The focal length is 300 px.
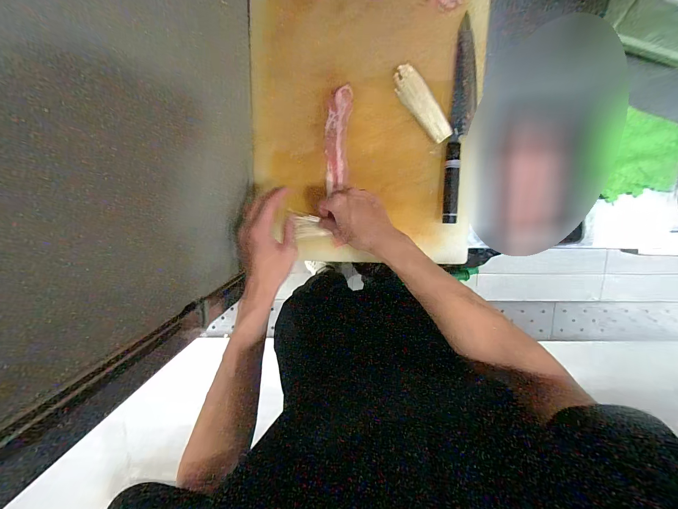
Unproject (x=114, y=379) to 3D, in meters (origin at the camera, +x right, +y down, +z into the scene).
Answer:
(-0.173, 0.096, 0.229)

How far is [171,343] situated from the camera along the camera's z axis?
0.299 meters

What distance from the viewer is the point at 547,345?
171.9cm

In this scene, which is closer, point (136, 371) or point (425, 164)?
point (136, 371)

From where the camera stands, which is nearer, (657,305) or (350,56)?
(350,56)

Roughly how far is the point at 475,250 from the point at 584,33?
0.517 metres

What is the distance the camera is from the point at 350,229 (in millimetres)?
423

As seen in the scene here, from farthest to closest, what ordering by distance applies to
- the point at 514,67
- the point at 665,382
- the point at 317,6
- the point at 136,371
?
1. the point at 665,382
2. the point at 514,67
3. the point at 317,6
4. the point at 136,371

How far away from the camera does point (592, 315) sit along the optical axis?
1.415 meters

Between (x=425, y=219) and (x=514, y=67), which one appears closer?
(x=425, y=219)

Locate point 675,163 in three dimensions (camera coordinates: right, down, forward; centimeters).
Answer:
(60.6, -16.4, 53.5)

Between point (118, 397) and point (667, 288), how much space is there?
1973 mm

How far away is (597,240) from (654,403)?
817mm

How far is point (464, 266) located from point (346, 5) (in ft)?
2.225

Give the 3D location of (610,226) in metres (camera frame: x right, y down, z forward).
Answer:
(1.148, -0.119, 1.257)

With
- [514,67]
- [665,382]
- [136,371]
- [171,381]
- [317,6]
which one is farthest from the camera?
[171,381]

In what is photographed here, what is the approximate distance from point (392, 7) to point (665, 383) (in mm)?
1893

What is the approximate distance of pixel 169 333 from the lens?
296 millimetres

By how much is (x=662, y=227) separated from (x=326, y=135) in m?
1.327

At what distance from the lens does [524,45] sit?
66.5cm

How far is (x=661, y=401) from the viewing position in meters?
1.343

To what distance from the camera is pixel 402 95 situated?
50.6cm

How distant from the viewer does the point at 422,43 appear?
51.4 cm
